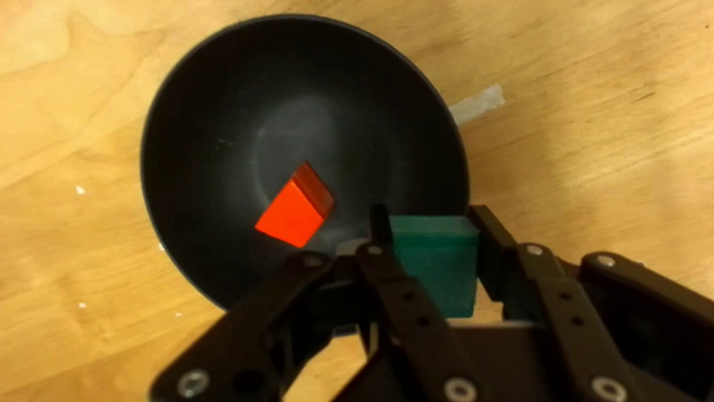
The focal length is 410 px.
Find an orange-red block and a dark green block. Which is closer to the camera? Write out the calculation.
Orange-red block: at (292, 215), depth ≈ 25.2 cm
Dark green block: at (437, 271), depth ≈ 15.1 cm
Comparison: 15.1 < 25.2
Closer to the camera: dark green block
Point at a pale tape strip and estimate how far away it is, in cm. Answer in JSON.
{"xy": [479, 104], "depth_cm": 24.7}
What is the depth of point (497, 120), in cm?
24.9
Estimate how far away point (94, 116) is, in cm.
27.5
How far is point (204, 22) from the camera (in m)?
0.248
